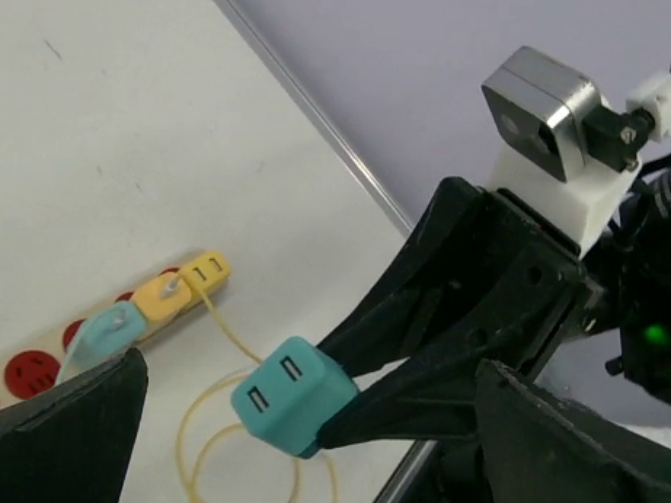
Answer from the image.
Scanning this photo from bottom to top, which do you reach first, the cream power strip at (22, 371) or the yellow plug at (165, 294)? the cream power strip
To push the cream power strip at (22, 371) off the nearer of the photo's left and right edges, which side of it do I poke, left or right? right
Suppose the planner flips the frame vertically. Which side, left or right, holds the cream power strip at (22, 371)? left
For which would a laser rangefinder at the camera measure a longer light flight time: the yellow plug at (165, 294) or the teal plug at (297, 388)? the yellow plug
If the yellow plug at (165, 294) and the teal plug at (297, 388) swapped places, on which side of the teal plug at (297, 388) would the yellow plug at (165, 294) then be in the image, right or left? right
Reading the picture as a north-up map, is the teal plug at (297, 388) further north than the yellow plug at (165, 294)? no
